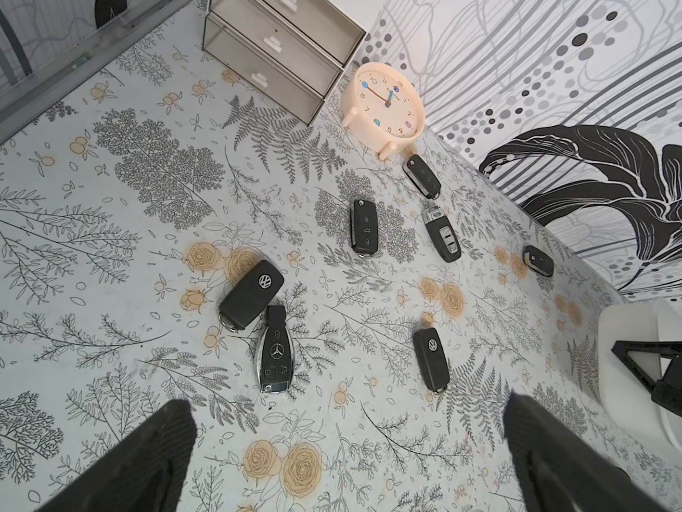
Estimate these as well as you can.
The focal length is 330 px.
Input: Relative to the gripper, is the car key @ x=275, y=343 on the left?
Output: Yes
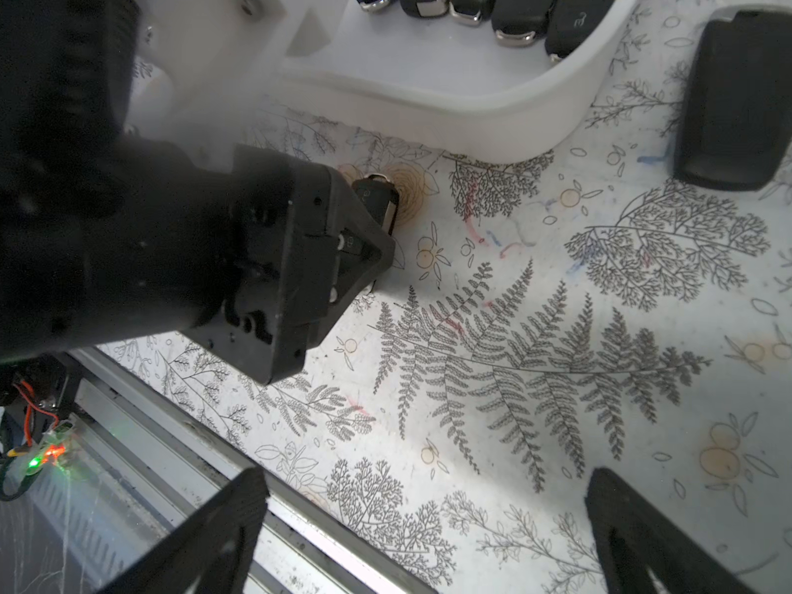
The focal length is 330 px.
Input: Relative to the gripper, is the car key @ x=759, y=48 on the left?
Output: No
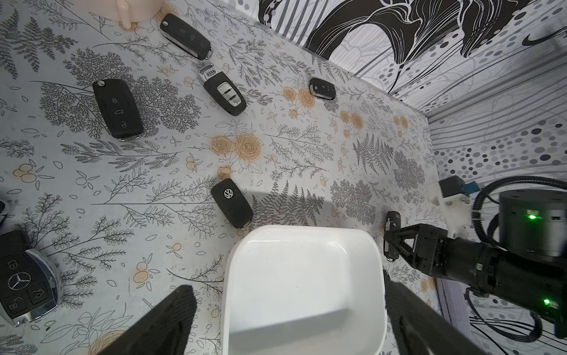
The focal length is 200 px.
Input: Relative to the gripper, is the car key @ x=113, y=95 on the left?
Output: Yes
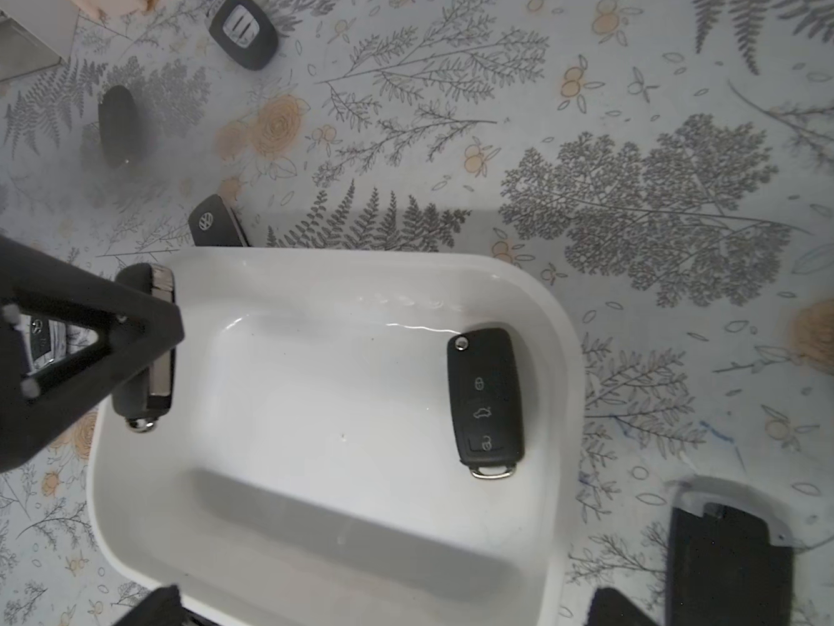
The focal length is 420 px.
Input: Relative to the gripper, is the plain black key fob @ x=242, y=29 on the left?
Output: Yes
